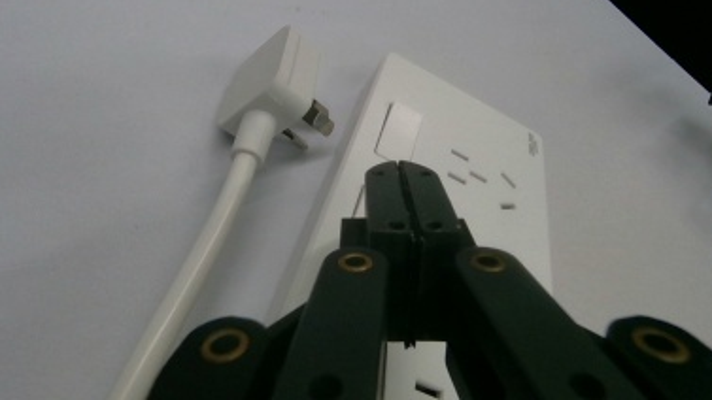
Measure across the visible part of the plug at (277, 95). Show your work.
True span ≈ 3.7 cm
Edges: (221, 126), (316, 75)
Span in pixels = √((316 − 221)² + (126 − 75)²) = 108 px
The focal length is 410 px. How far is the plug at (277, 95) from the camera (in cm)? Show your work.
Depth = focal length × true span ÷ span in pixels = 410 × 3.7 ÷ 108 = 14.0 cm
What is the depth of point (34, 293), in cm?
10.2
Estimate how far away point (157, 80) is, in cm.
15.3
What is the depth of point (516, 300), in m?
0.061
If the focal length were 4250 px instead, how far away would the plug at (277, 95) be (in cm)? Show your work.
Depth = focal length × true span ÷ span in pixels = 4250 × 3.7 ÷ 108 = 145.6 cm
